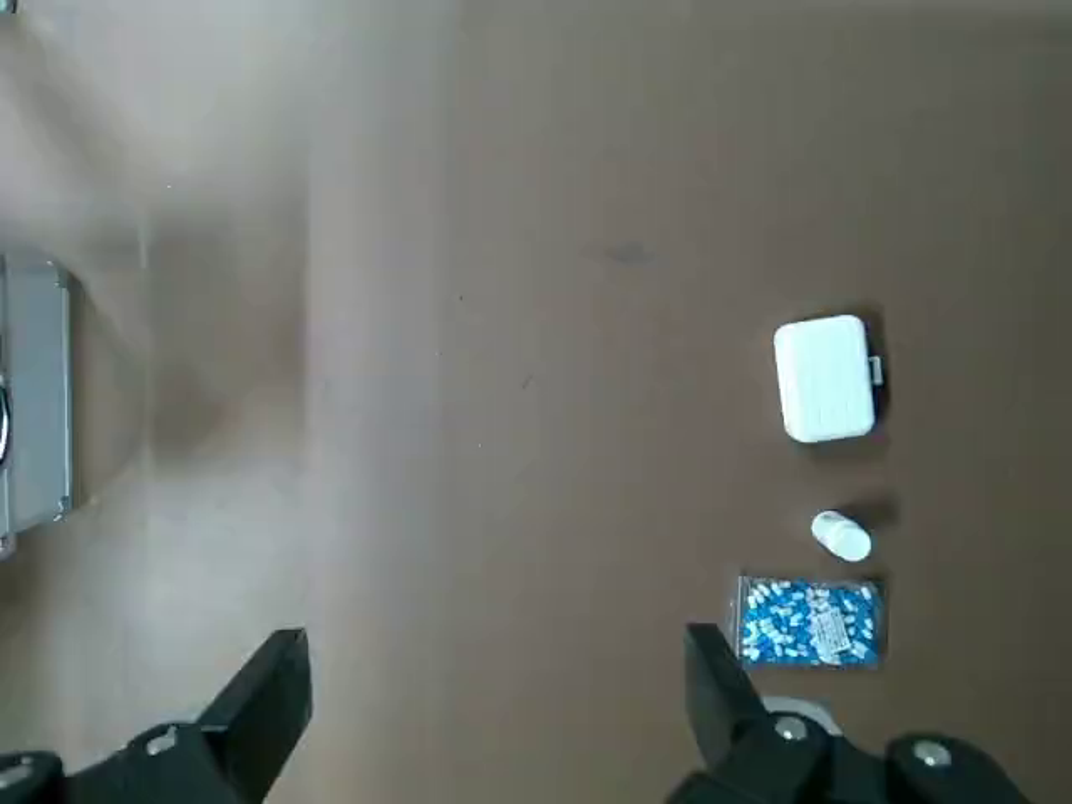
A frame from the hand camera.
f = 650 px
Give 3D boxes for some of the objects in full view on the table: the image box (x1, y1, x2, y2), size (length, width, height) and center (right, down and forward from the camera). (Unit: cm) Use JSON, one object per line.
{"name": "white round object", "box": [811, 511, 871, 563], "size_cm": [3.2, 3.2, 5.6], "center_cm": [27.5, 12.0, 58.8]}
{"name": "white plastic box", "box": [774, 315, 881, 444], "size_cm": [10.7, 8.4, 3.5], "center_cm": [26.2, -2.1, 58.8]}

